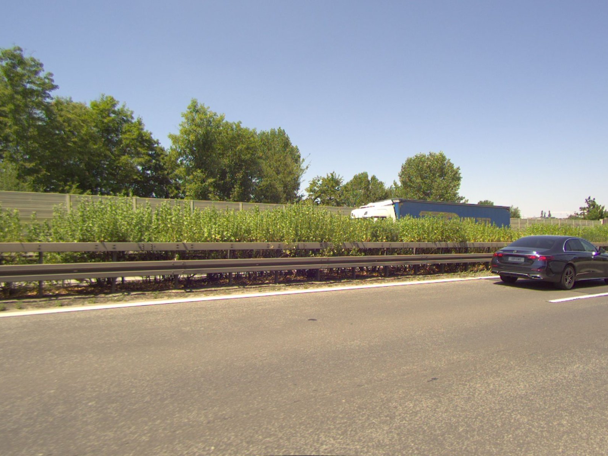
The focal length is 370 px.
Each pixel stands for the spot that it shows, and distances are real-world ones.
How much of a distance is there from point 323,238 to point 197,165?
1018 inches

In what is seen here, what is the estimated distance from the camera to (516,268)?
365 inches

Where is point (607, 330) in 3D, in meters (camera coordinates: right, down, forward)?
(4.67, 1.51, 5.70)

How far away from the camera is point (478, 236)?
48.5 feet

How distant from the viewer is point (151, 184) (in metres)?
36.9

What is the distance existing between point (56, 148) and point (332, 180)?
89.4 feet

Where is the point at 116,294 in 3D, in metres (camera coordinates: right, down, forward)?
(-3.89, 1.33, 7.79)

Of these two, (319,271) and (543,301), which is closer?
(543,301)

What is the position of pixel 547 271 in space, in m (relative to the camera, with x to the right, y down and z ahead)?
(7.52, 1.31, 11.48)

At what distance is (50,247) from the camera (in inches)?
301

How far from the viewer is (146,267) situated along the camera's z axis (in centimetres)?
833

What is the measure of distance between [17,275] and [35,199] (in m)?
20.8

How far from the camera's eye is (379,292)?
29.2 ft

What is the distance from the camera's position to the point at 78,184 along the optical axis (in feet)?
105

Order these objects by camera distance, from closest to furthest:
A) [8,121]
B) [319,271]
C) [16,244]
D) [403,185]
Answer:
[16,244] → [319,271] → [8,121] → [403,185]

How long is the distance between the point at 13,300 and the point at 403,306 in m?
7.46

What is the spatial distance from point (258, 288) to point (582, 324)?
248 inches

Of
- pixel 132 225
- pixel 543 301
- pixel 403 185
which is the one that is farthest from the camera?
pixel 403 185

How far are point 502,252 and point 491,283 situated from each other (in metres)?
1.81

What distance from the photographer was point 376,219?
1264 cm

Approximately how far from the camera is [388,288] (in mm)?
9312

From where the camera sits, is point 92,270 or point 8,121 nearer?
point 92,270

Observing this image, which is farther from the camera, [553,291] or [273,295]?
[553,291]
